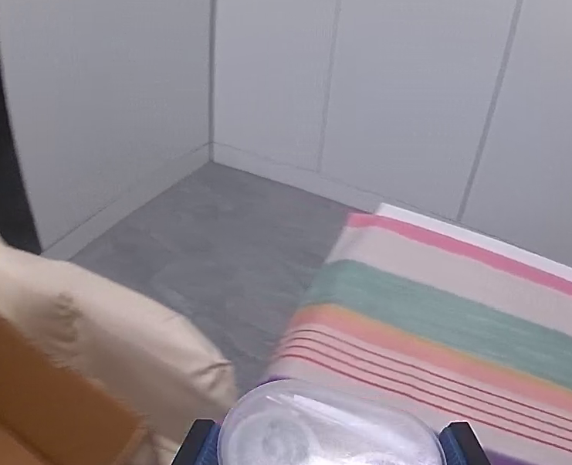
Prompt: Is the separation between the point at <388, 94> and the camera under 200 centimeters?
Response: yes

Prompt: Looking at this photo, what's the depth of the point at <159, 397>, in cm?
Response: about 37.1 centimeters

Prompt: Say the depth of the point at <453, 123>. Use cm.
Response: about 119.3 centimeters

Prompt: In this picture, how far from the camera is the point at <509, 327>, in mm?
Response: about 476 millimeters

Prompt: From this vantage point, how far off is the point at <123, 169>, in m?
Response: about 1.328 meters

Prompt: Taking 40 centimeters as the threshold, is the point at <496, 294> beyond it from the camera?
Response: yes

